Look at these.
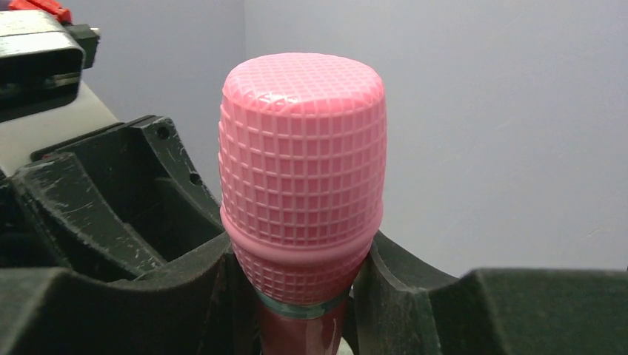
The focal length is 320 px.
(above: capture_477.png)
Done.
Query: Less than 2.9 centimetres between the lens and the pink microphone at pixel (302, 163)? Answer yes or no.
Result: No.
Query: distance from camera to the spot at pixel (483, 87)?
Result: Approx. 29.4 centimetres.
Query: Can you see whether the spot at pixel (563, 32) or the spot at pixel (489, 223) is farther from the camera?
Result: The spot at pixel (489, 223).
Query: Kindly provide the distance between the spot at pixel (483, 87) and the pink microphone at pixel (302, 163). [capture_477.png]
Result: Approx. 28.9 centimetres.
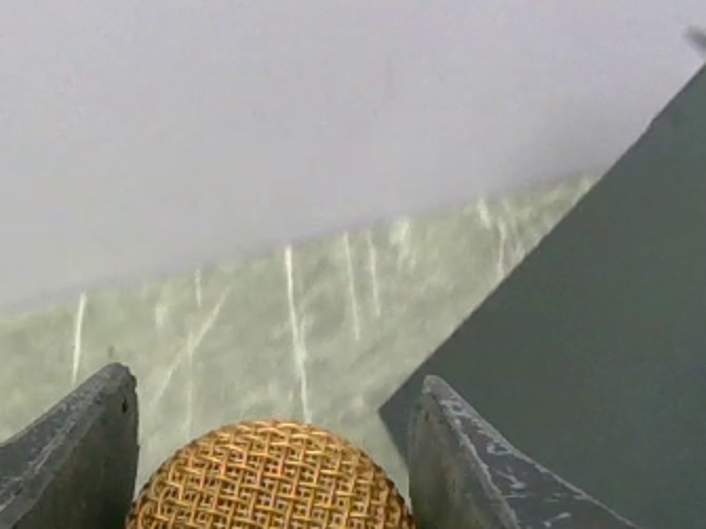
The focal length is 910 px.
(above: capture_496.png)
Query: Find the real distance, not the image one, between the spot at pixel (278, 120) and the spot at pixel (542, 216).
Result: Approx. 26.1 centimetres.
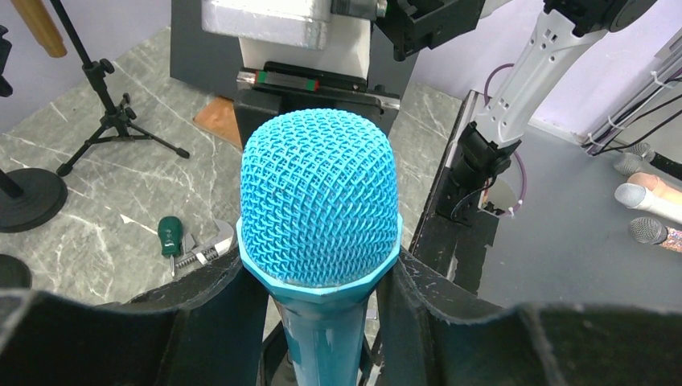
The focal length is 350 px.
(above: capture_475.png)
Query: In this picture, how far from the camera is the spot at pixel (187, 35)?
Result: Approx. 62.8 centimetres.
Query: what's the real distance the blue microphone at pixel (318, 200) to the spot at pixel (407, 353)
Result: Approx. 4.0 centimetres.
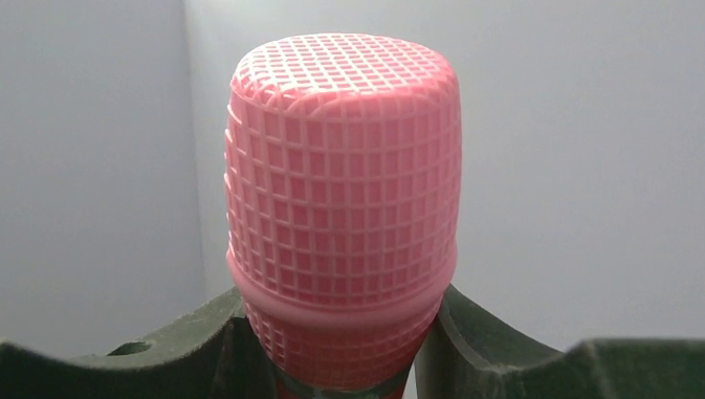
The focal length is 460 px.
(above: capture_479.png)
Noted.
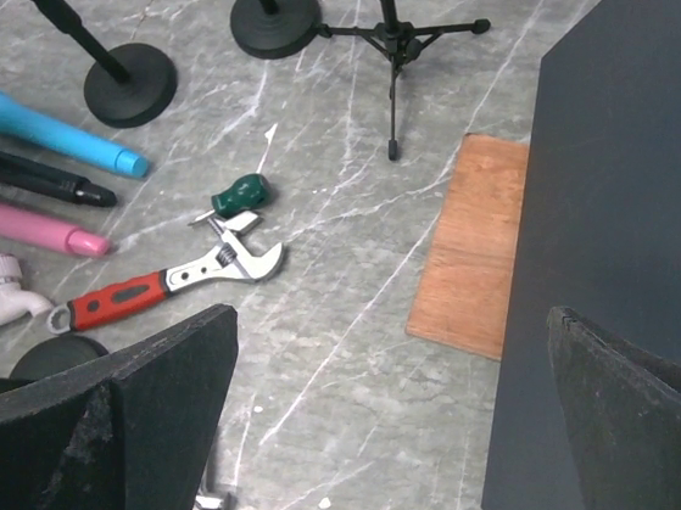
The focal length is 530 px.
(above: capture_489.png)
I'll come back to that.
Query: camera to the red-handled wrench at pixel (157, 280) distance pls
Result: Approx. 56.5 centimetres.
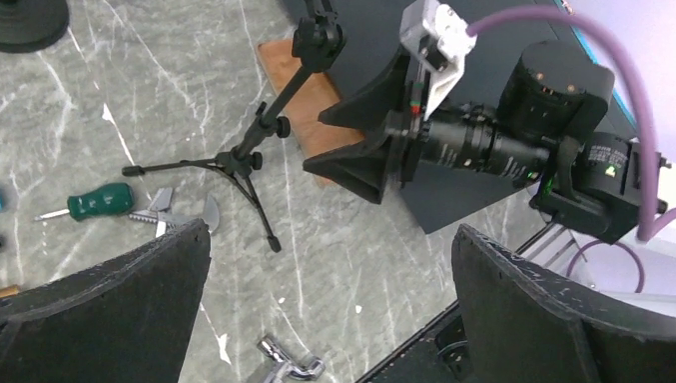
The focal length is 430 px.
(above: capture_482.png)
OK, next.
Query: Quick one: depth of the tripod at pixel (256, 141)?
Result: Approx. 46.8 centimetres.
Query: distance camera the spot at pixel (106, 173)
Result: Approx. 47.9 centimetres.
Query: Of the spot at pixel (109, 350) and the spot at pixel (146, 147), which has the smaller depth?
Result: The spot at pixel (109, 350).
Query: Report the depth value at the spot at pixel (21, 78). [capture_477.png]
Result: Approx. 13.1 centimetres.
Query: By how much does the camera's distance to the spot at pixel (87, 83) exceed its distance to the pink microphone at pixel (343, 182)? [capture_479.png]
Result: Approx. 52.2 centimetres.
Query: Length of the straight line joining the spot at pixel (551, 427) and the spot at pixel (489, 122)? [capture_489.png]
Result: Approx. 33.2 centimetres.
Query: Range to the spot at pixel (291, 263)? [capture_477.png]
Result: Approx. 7.6 centimetres.
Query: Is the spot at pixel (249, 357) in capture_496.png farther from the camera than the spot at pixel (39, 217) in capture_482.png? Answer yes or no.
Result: Yes.
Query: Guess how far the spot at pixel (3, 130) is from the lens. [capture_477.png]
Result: Approx. 13.5 centimetres.
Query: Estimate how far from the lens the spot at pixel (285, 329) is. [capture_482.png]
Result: Approx. 52.0 centimetres.
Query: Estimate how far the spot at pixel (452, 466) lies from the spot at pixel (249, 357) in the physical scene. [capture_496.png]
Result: Approx. 51.3 centimetres.
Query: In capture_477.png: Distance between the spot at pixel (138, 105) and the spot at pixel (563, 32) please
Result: Approx. 50.5 centimetres.
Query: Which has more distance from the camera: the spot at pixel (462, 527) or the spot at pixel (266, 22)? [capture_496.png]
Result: The spot at pixel (266, 22).
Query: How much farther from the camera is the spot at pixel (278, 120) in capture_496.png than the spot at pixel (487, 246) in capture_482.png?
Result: 44.7 centimetres.
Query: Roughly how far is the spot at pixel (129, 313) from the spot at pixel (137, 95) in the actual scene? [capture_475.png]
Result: Approx. 76.2 centimetres.
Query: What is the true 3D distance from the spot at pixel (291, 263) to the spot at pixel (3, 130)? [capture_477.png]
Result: Approx. 14.7 centimetres.
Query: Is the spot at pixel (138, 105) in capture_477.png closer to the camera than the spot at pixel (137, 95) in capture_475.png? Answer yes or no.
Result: Yes.
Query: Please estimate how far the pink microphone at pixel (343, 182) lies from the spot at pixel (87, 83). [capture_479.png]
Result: Approx. 63.7 centimetres.
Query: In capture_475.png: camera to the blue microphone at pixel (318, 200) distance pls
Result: Approx. 7.8 centimetres.
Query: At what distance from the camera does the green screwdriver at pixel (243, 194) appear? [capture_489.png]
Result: Approx. 55.9 centimetres.
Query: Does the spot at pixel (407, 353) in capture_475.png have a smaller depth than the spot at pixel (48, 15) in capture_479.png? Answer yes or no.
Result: Yes.
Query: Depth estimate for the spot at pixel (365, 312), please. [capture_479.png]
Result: Approx. 7.4 centimetres.
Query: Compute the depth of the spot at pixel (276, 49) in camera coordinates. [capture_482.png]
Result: Approx. 61.5 centimetres.
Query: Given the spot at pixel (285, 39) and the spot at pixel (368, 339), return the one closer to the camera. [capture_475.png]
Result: The spot at pixel (285, 39).
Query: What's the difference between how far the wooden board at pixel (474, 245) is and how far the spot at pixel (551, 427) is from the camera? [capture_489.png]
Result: Approx. 15.2 centimetres.
